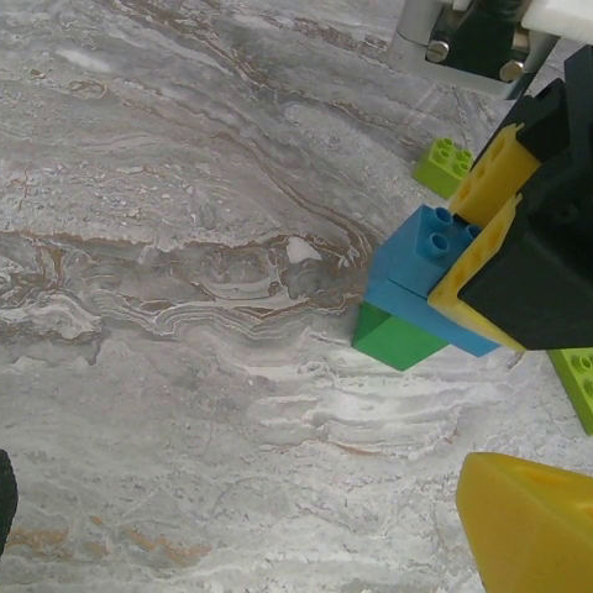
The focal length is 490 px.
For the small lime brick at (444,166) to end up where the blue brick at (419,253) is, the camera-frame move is 7 centimetres left, 7 centimetres down and 14 centimetres back.
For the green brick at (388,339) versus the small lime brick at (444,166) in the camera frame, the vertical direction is down.
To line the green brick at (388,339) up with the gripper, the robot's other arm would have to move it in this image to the left.
